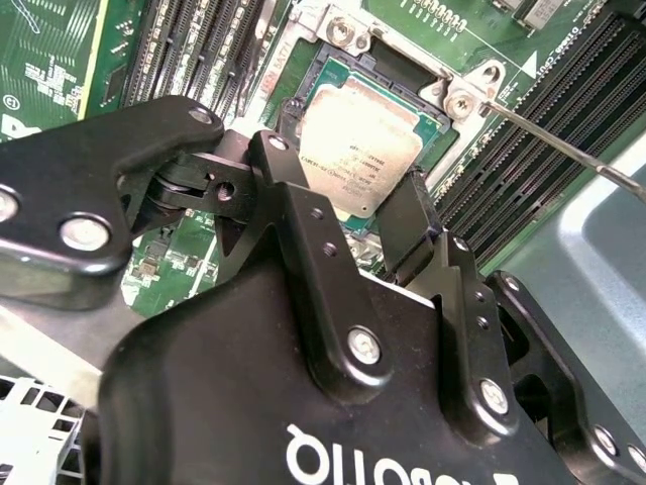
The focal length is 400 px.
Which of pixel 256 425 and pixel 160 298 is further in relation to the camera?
pixel 160 298

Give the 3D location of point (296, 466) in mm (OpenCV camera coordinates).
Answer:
(-3, 30, 54)

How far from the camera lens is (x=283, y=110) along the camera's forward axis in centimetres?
13.2

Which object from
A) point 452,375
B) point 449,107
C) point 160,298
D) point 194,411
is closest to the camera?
point 194,411

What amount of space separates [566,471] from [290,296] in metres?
0.067

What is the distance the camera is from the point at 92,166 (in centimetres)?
7.3

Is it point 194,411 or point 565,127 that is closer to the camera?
point 194,411

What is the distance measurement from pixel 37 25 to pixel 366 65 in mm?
104

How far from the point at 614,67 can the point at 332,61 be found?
0.306ft

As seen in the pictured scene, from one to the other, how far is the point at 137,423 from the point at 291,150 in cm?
8.4

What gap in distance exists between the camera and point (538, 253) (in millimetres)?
168

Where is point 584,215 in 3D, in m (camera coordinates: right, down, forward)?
(0.106, -0.010, 0.159)

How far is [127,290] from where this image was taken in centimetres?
19.2

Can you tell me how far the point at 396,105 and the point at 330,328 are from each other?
9.2 cm

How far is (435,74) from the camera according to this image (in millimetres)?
130

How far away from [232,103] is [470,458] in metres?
0.122

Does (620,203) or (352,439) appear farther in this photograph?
(620,203)

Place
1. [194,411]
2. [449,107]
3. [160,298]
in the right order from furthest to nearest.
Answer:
[160,298], [449,107], [194,411]

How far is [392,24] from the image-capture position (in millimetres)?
124

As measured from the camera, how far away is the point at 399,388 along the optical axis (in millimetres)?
73

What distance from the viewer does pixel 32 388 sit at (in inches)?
8.88

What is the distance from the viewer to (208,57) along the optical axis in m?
0.128

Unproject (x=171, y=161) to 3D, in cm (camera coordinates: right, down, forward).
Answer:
(-3.7, -2.0, 9.8)
